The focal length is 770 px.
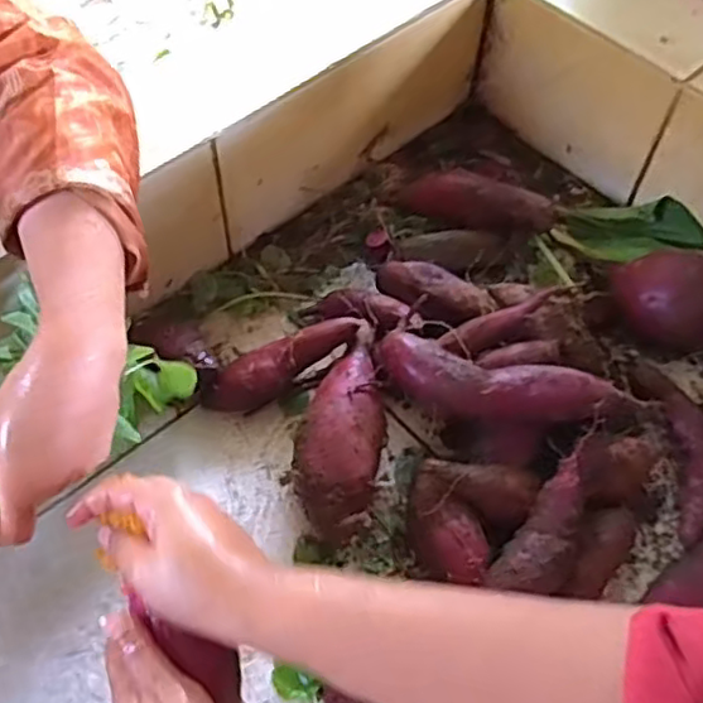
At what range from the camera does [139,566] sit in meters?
0.40

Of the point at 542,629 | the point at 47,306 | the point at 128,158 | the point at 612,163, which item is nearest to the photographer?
the point at 542,629

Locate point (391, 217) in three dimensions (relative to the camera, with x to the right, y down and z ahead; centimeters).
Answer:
(3.5, -12.0, 70.5)

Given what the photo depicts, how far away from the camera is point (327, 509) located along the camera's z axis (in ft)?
1.76

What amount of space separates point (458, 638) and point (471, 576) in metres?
0.18

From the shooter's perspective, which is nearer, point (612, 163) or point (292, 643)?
point (292, 643)

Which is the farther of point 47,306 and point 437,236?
point 437,236

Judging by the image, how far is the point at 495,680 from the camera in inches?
13.07

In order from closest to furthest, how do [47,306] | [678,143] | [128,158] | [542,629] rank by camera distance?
[542,629] → [47,306] → [128,158] → [678,143]

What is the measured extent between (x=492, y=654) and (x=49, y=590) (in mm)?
342

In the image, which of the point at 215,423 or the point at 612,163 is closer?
the point at 215,423

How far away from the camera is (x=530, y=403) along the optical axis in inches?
21.30

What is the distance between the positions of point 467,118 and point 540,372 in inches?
14.66

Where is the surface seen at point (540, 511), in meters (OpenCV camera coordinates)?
(0.124, 0.106, 0.521)

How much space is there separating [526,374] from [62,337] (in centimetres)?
31.3

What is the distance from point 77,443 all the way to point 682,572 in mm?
406

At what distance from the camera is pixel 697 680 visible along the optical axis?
11.44 inches

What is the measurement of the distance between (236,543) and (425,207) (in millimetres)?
410

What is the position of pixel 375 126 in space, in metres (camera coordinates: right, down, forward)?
(0.021, -0.210, 0.733)

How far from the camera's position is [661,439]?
616 millimetres

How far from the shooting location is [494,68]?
776 millimetres

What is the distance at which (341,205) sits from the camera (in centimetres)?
73.7

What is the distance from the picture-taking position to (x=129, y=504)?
1.382ft
